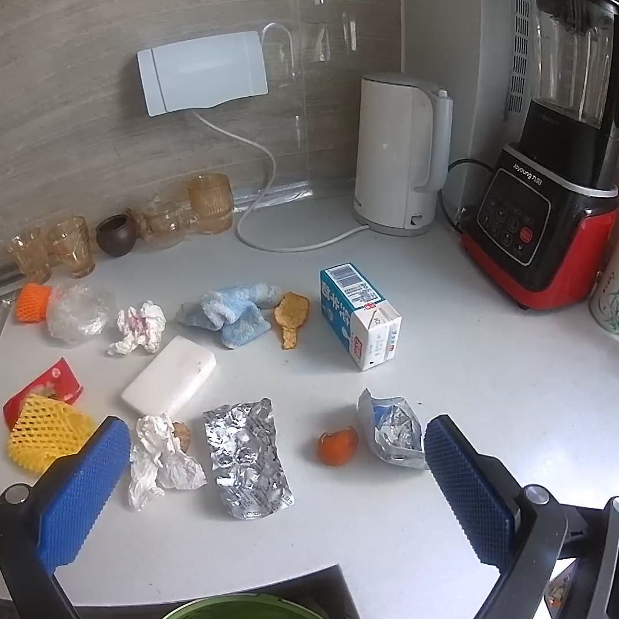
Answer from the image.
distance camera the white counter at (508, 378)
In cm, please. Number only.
34
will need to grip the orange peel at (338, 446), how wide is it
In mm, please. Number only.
36
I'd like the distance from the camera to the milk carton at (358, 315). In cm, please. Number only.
34
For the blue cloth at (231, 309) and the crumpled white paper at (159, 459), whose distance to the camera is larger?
blue cloth
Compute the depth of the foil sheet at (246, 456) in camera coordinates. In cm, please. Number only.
31
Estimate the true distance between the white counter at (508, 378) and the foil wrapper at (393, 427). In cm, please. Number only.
18
